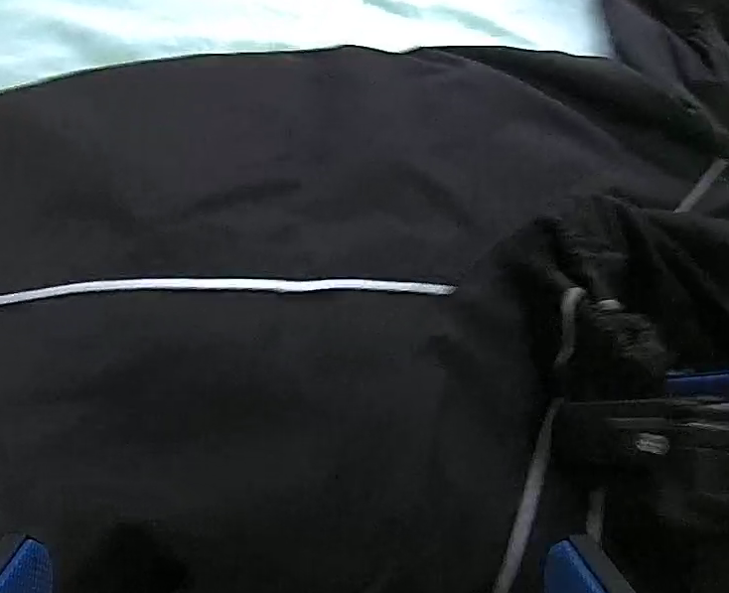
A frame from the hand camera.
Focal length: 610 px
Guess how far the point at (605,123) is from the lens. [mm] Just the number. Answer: 243
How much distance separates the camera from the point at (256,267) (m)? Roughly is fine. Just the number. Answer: 0.17
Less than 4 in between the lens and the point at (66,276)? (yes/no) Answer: No
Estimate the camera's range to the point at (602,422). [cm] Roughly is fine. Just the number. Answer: 14
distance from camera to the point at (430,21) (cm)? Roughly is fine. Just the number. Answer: 28
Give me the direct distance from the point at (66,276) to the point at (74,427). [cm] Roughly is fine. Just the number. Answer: 5
